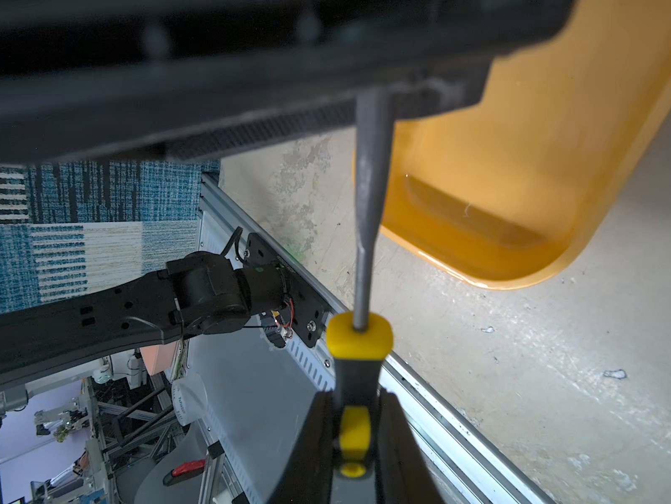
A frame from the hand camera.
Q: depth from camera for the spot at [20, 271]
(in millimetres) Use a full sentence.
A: The camera sees the spot at [20, 271] at a depth of 505 millimetres.
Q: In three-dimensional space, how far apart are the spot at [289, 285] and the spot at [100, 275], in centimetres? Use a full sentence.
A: From the spot at [289, 285] to the spot at [100, 275] it is 42.8 centimetres.
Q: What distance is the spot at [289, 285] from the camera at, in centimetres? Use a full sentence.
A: The spot at [289, 285] lies at roughly 41.1 centimetres from the camera.
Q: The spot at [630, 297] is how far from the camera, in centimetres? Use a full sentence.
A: The spot at [630, 297] is at a depth of 16.6 centimetres.
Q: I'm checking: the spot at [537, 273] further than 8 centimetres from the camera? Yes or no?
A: yes
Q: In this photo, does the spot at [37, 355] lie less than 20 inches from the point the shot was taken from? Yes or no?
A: yes
